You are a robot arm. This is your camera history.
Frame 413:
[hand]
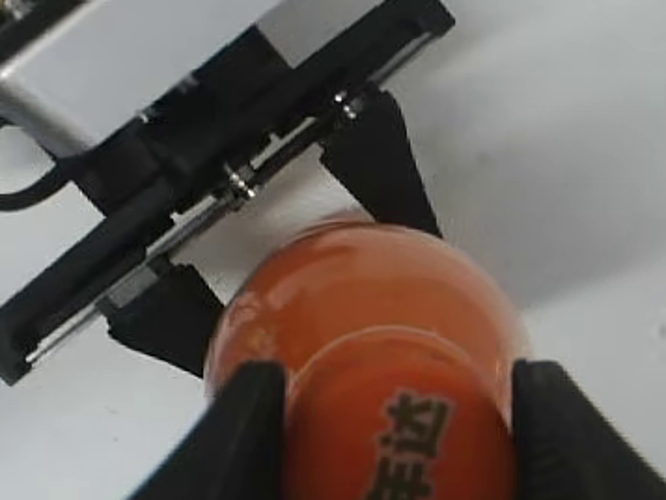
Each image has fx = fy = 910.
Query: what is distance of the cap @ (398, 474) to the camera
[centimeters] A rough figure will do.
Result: 11 cm
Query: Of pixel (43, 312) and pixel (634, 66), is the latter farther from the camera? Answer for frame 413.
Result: Yep
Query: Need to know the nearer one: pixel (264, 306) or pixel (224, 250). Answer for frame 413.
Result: Pixel (264, 306)
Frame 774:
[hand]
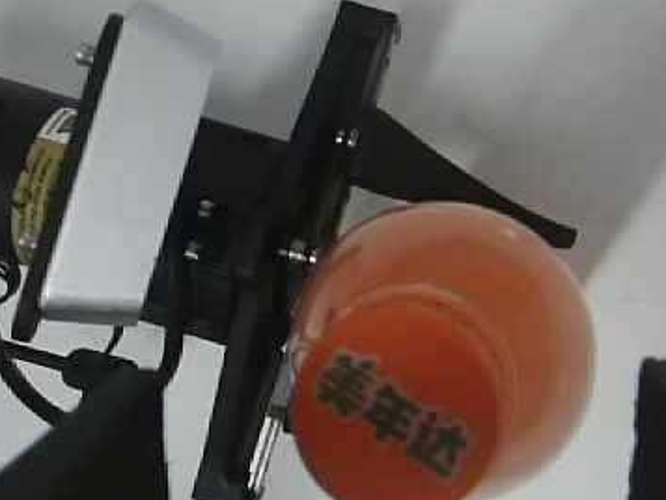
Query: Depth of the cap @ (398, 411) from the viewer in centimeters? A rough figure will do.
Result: 12 cm
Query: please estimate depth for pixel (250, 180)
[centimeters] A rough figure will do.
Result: 26 cm
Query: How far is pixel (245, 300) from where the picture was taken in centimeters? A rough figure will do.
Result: 26 cm
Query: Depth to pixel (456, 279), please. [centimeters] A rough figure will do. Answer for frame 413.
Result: 16 cm
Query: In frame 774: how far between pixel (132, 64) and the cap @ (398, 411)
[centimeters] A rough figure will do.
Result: 12 cm
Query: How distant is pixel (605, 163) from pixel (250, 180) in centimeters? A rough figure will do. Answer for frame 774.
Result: 14 cm
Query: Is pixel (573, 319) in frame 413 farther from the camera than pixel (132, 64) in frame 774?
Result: Yep
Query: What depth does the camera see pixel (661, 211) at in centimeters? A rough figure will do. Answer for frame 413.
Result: 33 cm
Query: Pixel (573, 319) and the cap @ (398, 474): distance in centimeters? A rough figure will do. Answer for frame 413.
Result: 24 cm
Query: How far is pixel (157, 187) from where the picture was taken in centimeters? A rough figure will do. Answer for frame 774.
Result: 21 cm
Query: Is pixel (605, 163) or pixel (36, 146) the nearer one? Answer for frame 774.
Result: Pixel (36, 146)
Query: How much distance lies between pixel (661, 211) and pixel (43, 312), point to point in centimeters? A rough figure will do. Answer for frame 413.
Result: 22 cm
